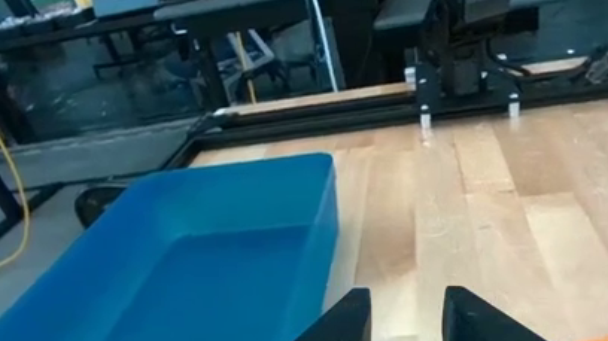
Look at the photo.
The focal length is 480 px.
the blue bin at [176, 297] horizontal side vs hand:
Left
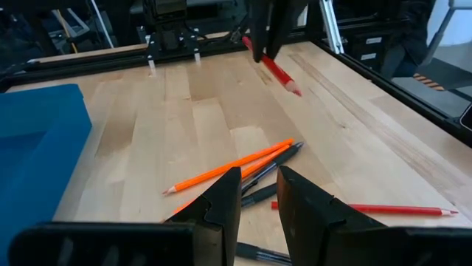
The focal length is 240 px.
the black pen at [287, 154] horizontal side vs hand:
Right
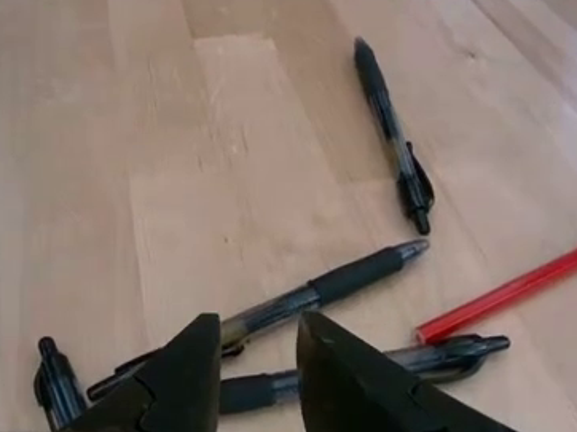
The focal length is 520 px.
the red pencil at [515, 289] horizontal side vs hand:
Right
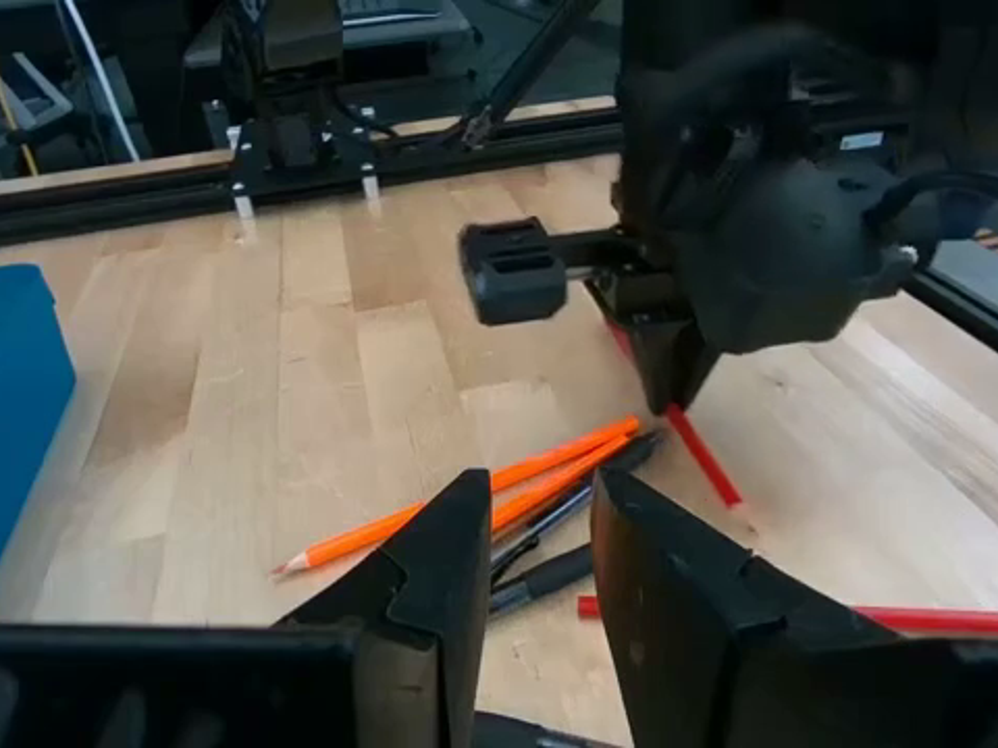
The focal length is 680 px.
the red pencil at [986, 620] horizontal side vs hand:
Right
